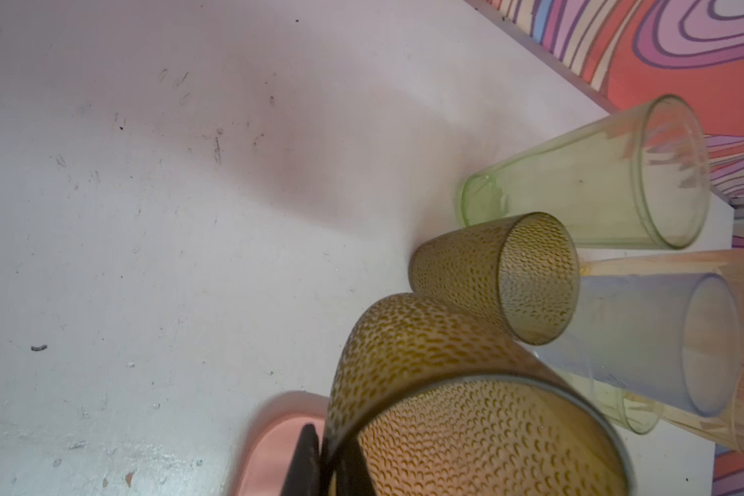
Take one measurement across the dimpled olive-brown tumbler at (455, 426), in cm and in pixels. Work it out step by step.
Actual size ≈ 6.4 cm
Opposite edges: (325, 426), (611, 426)
Size in the image = 611 − 325 = 286 px
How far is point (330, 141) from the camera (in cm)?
25.7
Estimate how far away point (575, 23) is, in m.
0.36
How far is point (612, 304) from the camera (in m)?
0.23
